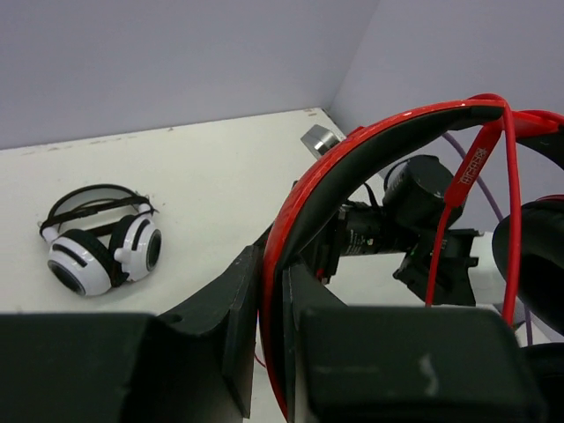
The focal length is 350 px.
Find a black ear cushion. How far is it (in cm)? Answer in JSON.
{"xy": [83, 238], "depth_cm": 45.5}
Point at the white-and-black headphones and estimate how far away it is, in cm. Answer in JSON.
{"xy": [89, 268], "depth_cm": 44.6}
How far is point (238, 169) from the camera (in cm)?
75.4
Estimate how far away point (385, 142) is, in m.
0.131
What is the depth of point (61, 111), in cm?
62.1
